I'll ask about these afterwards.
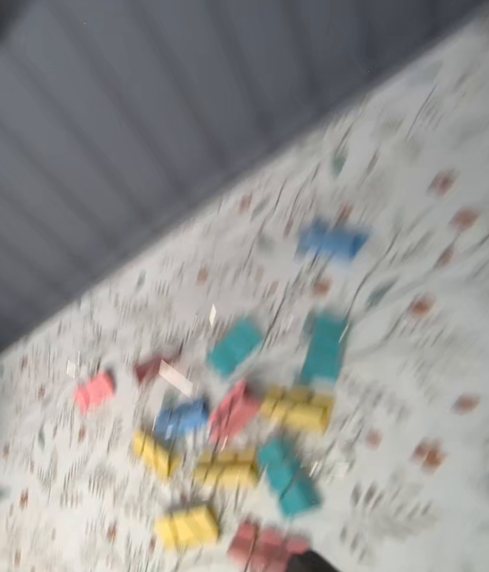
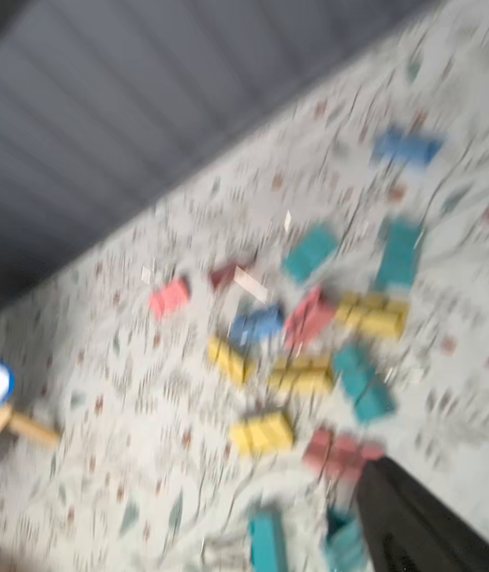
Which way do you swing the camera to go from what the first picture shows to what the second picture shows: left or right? left
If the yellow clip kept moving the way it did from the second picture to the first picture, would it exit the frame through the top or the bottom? the bottom
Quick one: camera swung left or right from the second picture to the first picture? right
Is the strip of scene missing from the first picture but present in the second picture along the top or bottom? bottom
